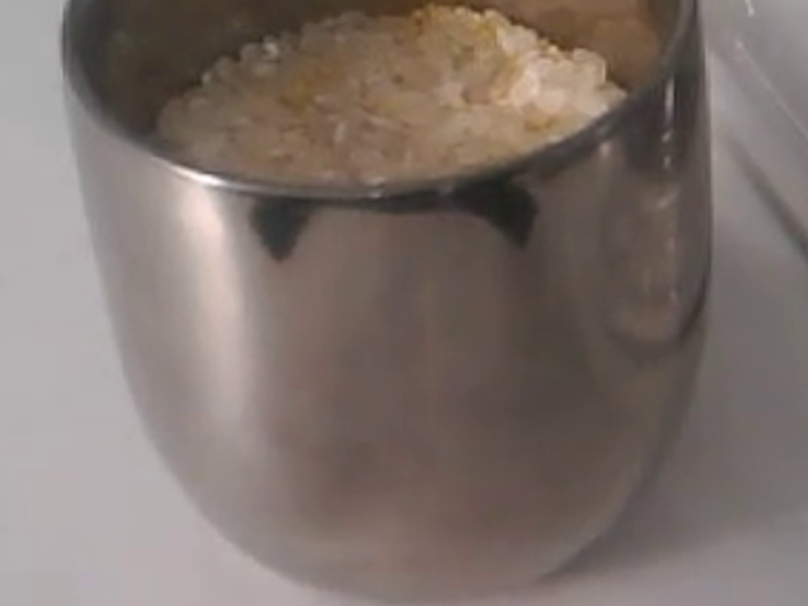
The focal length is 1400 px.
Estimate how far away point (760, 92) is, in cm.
25.5
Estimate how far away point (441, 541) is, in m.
0.162
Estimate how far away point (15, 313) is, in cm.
23.1
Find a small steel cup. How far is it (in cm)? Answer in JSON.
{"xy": [406, 390], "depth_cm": 14.6}
